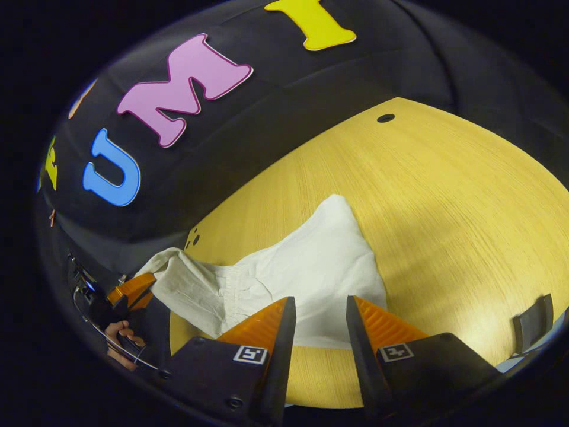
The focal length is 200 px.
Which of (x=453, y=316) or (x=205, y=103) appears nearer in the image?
(x=453, y=316)

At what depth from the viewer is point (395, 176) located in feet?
0.942

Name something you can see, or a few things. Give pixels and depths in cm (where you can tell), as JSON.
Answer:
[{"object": "trousers", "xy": [310, 267]}, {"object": "desk", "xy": [459, 195], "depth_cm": 18.3}]

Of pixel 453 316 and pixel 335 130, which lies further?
pixel 335 130

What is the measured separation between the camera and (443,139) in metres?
0.249

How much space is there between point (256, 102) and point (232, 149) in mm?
194

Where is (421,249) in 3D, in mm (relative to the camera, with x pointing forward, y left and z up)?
(188, -169, -51)

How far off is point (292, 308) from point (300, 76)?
60.5cm

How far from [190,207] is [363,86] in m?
0.846

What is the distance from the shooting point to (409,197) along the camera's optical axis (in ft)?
0.798

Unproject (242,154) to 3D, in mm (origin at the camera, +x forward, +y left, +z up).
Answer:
(616, 149, 227)

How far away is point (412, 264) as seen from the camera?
0.610 ft

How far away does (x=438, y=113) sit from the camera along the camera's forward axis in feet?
0.966

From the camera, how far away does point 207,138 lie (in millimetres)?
544

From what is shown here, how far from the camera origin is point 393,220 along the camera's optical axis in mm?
243

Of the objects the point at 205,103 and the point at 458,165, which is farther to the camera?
the point at 205,103

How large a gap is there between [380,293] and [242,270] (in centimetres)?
28.5

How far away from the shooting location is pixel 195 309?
0.331 metres
